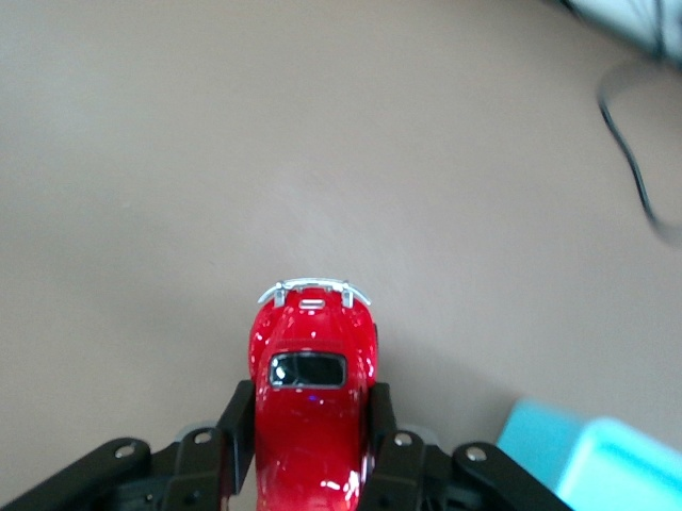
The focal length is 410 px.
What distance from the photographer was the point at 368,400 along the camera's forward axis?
0.458 feet

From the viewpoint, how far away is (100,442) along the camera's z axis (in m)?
0.297

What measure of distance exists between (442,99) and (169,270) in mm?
252

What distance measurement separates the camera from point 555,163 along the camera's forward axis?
1.055 ft

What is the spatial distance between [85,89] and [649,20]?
1.504 ft

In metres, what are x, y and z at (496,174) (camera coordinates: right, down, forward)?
(0.119, -0.065, 0.321)

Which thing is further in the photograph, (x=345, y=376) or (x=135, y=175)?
(x=135, y=175)

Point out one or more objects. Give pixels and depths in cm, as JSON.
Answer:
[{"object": "toy", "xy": [311, 409], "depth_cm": 12.7}]

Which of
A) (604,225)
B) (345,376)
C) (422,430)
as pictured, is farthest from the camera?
(604,225)

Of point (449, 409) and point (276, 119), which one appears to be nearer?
point (449, 409)

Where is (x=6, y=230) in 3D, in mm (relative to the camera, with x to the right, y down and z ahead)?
(-262, -21, 317)

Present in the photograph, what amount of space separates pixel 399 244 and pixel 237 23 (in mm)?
226

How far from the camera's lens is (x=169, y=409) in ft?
0.984

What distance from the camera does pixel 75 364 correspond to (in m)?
0.304

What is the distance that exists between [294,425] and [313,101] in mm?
269

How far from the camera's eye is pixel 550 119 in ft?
1.070

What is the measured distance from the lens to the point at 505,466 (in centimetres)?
10.3

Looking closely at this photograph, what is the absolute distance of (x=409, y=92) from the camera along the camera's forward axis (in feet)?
1.081
